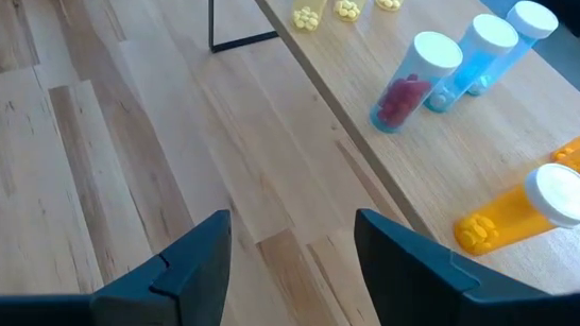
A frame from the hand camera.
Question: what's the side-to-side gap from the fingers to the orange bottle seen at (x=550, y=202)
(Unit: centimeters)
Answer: 10.4 cm to the right

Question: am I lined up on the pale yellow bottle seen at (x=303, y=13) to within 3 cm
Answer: no

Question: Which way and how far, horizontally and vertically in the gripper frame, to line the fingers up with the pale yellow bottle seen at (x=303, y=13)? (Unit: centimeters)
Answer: 1.6 cm to the right, 7.1 cm up

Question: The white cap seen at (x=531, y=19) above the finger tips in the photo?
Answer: yes

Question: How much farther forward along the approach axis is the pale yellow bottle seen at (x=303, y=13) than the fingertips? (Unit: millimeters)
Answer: approx. 183 mm

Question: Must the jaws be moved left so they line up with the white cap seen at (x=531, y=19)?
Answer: no

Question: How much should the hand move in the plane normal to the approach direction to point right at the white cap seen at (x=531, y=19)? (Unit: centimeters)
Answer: 14.5 cm to the right, 6.5 cm up

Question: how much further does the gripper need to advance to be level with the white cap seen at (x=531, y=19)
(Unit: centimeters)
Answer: approx. 12.2 cm

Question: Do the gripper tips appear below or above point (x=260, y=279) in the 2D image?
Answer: above

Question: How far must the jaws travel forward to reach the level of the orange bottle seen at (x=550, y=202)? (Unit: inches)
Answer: approx. 1.1 in

